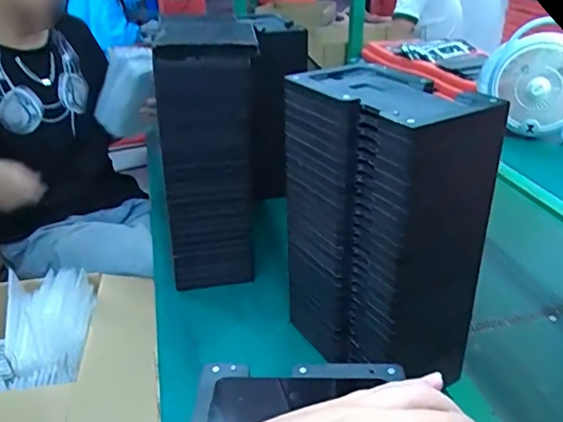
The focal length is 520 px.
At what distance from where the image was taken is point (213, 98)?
24.99 inches

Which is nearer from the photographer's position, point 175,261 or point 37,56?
point 175,261

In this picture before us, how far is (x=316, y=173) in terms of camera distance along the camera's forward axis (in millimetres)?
538

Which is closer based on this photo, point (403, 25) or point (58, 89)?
point (58, 89)

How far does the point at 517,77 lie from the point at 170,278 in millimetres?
975

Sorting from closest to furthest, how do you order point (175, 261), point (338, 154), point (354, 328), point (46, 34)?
point (338, 154) → point (354, 328) → point (175, 261) → point (46, 34)

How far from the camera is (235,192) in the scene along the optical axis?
712 millimetres

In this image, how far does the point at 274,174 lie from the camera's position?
2.385 feet

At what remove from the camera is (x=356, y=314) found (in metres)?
0.586

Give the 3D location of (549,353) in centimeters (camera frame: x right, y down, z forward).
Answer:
(32.9, 17.5, 64.4)

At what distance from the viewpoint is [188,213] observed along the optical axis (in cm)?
69.4

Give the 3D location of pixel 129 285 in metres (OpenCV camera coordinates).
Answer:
(-0.310, 0.152, 1.067)

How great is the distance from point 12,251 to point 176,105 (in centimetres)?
72.8

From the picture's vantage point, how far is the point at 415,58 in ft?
5.504

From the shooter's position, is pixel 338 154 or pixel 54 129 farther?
pixel 54 129

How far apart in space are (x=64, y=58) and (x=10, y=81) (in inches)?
7.38

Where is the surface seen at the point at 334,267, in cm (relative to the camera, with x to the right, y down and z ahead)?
(5.7, 6.0, 55.4)

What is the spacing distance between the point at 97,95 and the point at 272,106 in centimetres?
76.4

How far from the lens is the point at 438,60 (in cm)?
163.5

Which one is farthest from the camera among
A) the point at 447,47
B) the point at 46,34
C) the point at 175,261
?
the point at 447,47

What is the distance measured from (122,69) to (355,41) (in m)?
1.127

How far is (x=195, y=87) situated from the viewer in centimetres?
62.5

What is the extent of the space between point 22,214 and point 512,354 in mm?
1071
